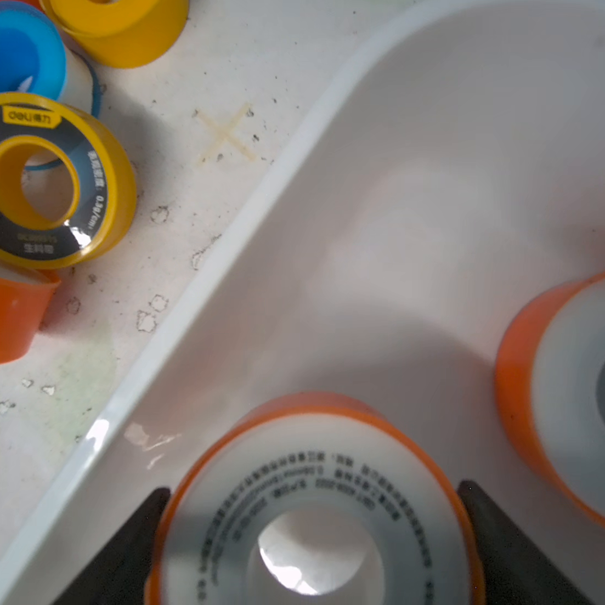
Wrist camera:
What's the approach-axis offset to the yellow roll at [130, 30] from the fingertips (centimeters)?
Something like 11 cm.
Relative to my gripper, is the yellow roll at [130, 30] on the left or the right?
I'd say left.
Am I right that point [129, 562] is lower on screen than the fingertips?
Yes.
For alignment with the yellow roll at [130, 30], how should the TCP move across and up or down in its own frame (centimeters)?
It's 7 cm to the left and 11 cm up.
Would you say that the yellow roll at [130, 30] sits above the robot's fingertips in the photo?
Yes.
